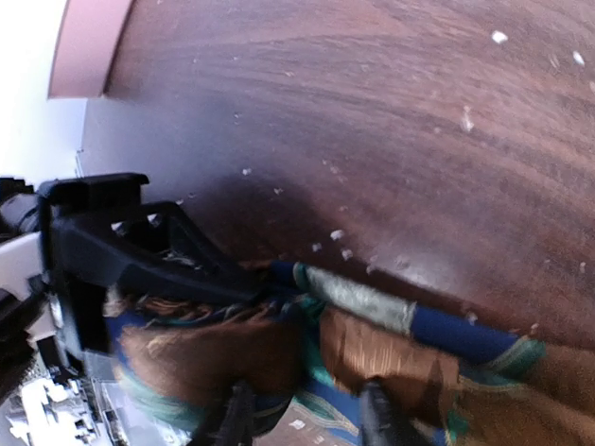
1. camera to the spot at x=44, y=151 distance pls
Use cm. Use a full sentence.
The spot at x=44, y=151 lies at roughly 54.0 cm from the camera.
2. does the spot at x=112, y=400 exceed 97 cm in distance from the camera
No.
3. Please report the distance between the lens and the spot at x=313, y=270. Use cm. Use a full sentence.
The camera is separated from the spot at x=313, y=270 by 10.8 cm.
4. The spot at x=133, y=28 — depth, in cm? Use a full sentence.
Looking through the camera, the spot at x=133, y=28 is about 27.5 cm away.
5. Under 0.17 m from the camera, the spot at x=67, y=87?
No.
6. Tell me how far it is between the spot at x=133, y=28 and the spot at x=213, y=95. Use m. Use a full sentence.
The direct distance between the spot at x=133, y=28 and the spot at x=213, y=95 works out to 0.233 m.
